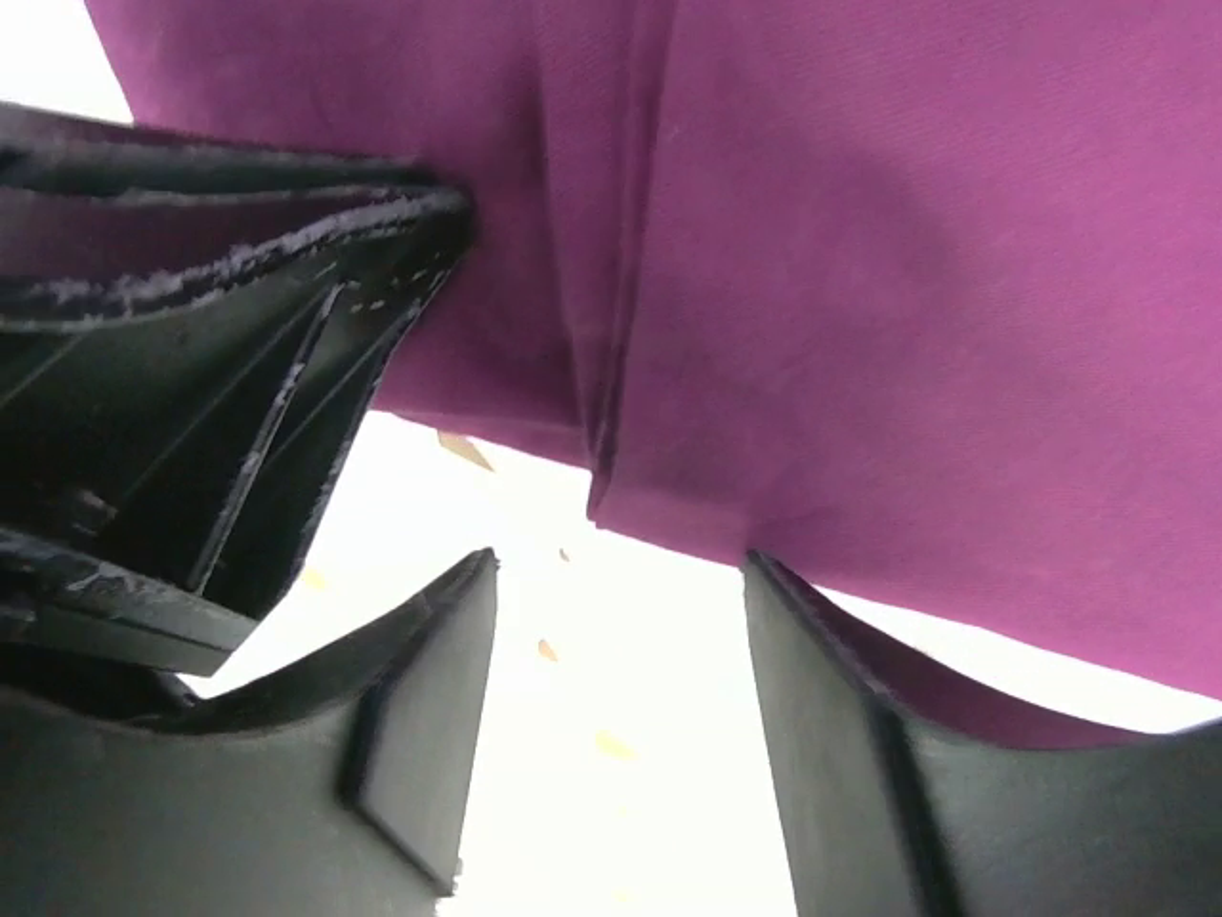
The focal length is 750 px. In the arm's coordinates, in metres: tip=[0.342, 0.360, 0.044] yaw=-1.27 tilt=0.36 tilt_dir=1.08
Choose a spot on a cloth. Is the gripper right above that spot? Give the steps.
Cloth: at (850, 277)
Going straight down, the gripper lands at: (635, 520)
Error right in the picture ≈ 0.035 m
Error up in the picture ≈ 0.058 m
Picture right, in the arm's axes = (cos(yaw), sin(yaw)) = (cos(-1.27), sin(-1.27)) = (0.296, -0.955)
Picture up, in the arm's axes = (-sin(yaw), cos(yaw)) = (0.955, 0.296)
Move = error right × picture right + error up × picture up = 0.035 × (0.296, -0.955) + 0.058 × (0.955, 0.296) = (0.066, -0.016) m
Goal = tip + move = (0.342, 0.360) + (0.066, -0.016) = (0.408, 0.344) m
Length of the move = √(0.066² + (-0.016)²) = 0.068 m
Lined up (within 0.02 m)? 0.068 ≥ 0.02, so no
